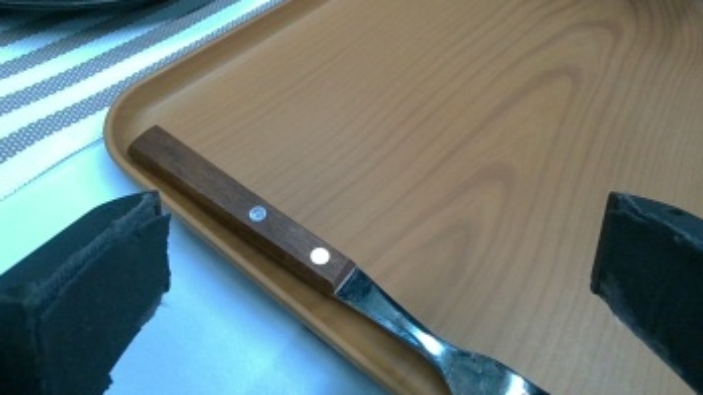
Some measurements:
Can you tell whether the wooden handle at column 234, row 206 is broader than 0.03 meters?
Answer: nope
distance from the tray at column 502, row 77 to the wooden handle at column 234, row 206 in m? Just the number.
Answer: 0.163
